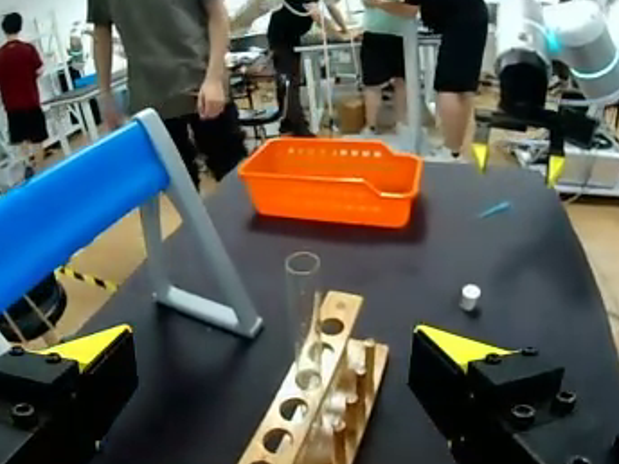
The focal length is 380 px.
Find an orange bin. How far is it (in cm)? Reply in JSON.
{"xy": [297, 178], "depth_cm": 59.5}
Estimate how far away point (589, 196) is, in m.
1.688
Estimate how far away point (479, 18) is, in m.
1.642
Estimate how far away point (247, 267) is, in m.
0.558
